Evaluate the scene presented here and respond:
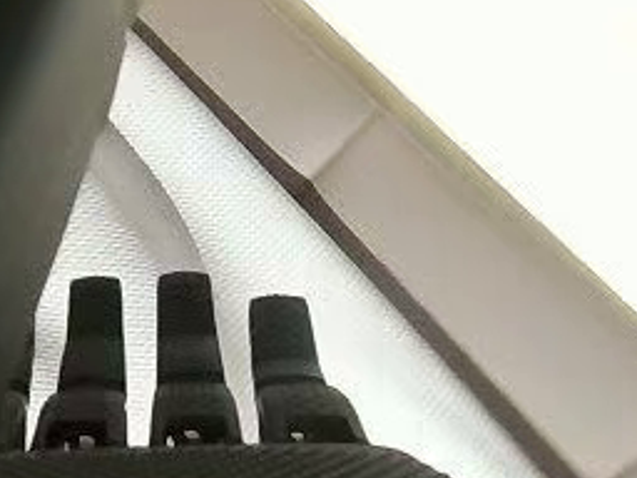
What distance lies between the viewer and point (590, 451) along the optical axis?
522mm

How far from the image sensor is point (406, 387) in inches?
16.46

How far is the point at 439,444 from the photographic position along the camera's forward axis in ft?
1.372

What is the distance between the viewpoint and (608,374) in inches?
20.87
